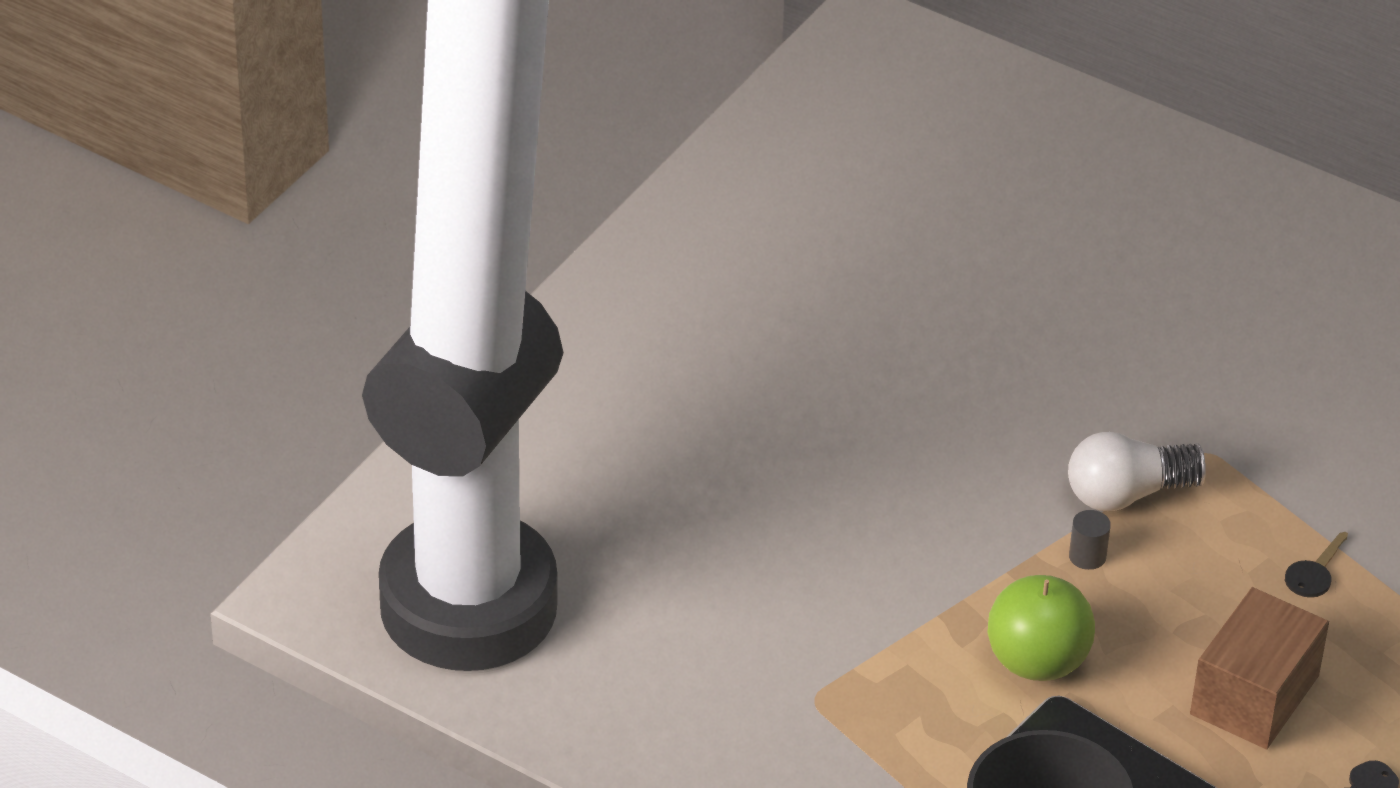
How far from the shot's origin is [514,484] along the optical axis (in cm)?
227.0

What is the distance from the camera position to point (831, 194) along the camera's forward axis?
2618mm

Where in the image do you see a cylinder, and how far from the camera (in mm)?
[1089,539], 2370 mm

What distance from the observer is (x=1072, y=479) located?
2405 mm

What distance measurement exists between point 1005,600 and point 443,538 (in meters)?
0.313

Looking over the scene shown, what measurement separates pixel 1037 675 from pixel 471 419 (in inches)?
14.16

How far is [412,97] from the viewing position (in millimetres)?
3894

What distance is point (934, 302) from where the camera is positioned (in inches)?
100.33

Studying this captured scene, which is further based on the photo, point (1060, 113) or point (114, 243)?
point (114, 243)

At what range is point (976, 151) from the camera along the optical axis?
2.651 meters

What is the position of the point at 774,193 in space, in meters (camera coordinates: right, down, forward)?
(0.047, -0.126, 2.618)

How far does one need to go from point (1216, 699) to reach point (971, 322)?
0.347 metres

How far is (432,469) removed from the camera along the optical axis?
2222 mm

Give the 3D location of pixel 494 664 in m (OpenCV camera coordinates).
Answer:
(-0.114, 0.151, 2.316)

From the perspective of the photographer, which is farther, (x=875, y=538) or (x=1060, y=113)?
(x=1060, y=113)

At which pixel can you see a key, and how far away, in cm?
[1313,572], 238.6 cm

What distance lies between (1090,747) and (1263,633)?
6.72 inches

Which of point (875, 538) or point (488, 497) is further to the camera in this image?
point (875, 538)

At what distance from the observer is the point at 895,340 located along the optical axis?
252.3 cm
